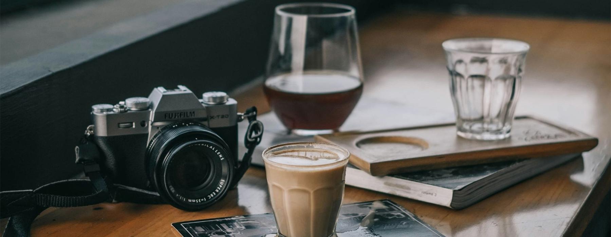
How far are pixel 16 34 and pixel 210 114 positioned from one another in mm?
529

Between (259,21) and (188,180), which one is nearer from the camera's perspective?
(188,180)

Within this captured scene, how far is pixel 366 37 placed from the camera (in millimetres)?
1839

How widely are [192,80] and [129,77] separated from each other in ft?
0.64

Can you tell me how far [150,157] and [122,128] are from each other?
5 centimetres

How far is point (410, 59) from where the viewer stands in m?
1.62

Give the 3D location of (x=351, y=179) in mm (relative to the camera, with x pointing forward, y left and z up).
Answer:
(832, -57, -77)

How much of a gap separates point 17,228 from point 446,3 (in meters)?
1.79

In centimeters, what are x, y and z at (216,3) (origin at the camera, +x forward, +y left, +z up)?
(129, 17, 22)

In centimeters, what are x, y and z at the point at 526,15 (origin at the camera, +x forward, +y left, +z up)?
(215, -71, 33)

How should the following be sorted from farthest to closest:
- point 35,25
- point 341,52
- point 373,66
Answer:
1. point 373,66
2. point 35,25
3. point 341,52

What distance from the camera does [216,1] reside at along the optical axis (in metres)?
1.32

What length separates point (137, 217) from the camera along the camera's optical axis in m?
0.76

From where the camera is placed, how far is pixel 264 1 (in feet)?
4.71

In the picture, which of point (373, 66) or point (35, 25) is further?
point (373, 66)

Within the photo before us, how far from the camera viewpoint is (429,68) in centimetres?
154

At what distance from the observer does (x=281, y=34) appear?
38.0 inches

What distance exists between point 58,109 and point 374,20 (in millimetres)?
1342

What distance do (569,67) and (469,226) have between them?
0.92 meters

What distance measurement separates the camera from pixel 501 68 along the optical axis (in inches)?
35.1

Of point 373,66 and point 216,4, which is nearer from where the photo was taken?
point 216,4

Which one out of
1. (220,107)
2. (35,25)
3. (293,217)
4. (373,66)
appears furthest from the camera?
(373,66)

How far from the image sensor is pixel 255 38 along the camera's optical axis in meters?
1.40
